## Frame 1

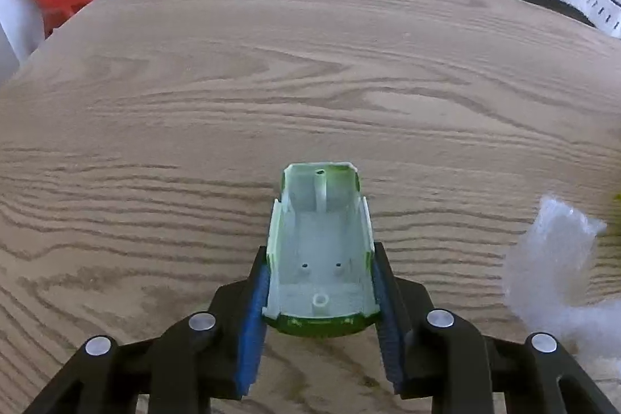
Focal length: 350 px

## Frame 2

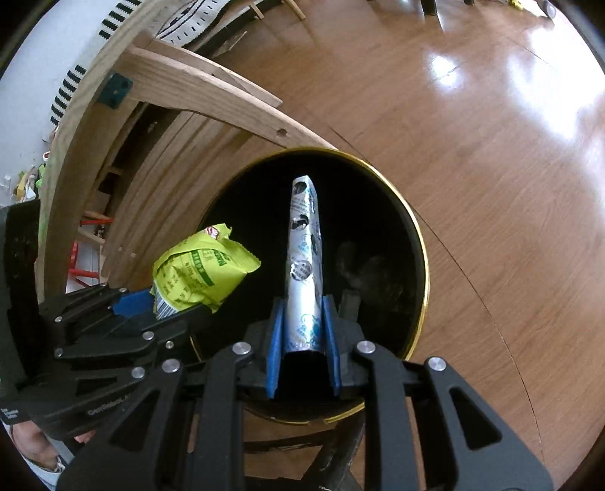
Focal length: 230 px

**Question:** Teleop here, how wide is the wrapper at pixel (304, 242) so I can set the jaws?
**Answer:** 1.7 centimeters.

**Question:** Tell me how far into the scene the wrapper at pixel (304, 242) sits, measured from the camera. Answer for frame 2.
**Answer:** 12.2 centimeters.

